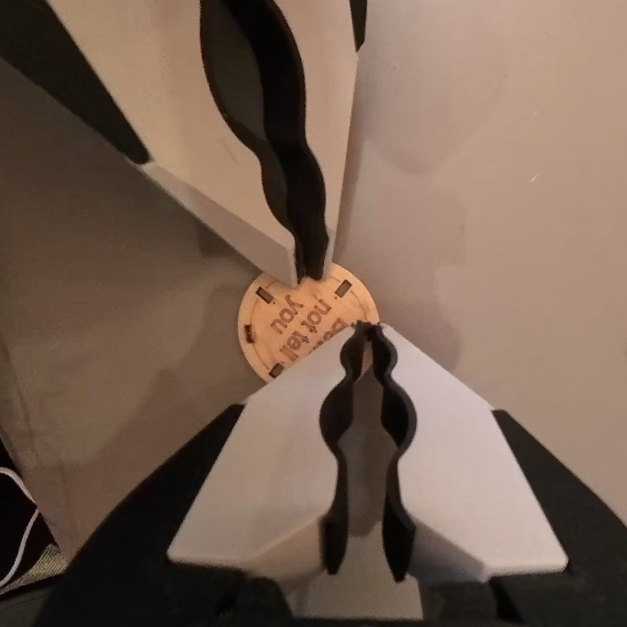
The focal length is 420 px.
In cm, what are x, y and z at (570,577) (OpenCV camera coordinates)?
(3.8, 3.9, 5.3)

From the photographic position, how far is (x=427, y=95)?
142mm

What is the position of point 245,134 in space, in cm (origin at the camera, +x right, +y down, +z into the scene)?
(-1.9, -5.4, 14.4)

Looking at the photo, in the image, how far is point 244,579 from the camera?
60 mm

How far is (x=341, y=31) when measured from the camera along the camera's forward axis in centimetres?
10.8

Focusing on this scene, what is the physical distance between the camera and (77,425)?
7.17 inches

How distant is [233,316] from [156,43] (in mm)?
92

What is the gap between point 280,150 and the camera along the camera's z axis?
0.402 feet

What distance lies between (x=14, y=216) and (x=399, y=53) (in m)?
0.144

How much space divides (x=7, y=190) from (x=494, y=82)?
17.0 centimetres

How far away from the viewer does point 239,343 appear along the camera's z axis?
166 mm

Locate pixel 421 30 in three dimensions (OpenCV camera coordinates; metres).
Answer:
(0.036, -0.087, 0.140)

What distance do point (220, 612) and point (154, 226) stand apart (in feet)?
0.444

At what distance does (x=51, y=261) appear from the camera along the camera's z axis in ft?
0.562

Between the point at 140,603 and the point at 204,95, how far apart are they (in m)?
0.094

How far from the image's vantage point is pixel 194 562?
0.205 ft

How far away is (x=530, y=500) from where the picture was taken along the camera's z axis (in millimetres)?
65
